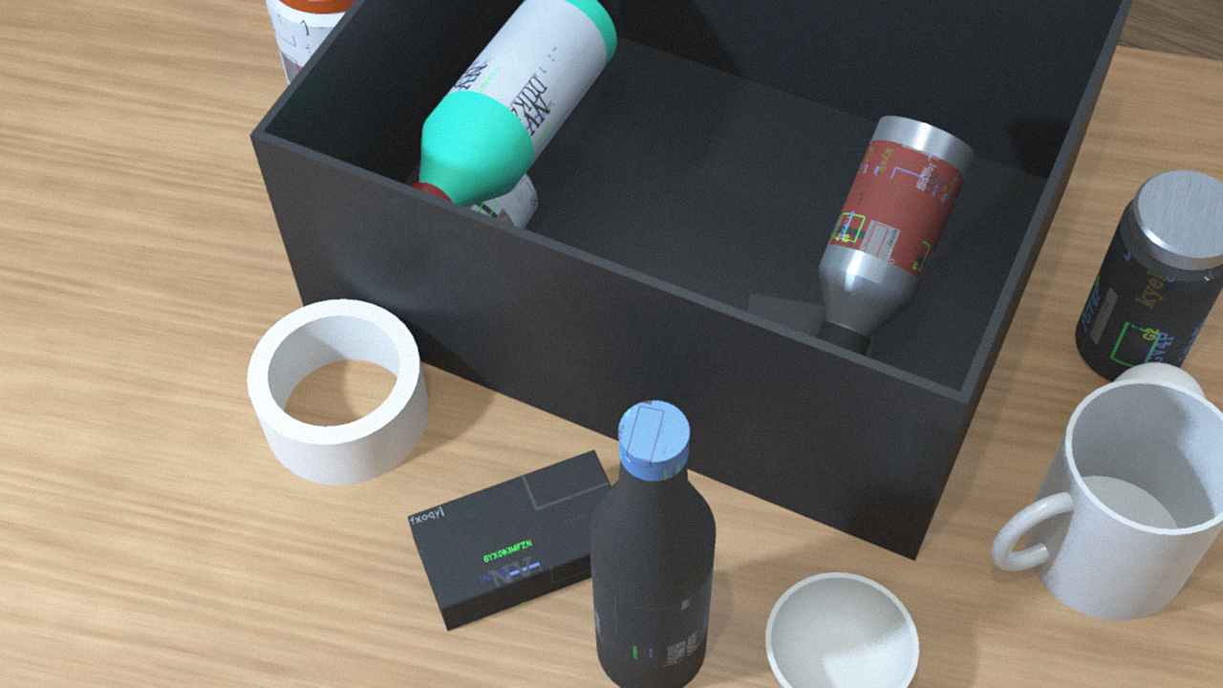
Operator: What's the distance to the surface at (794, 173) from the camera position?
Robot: roughly 1035 mm
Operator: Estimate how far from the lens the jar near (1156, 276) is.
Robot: roughly 851 mm
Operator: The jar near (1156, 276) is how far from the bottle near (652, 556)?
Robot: roughly 336 mm
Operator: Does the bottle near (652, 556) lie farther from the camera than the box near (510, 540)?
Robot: no
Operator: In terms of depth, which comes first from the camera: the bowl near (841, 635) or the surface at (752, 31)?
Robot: the bowl near (841, 635)
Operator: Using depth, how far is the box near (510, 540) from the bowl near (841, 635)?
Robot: roughly 187 mm
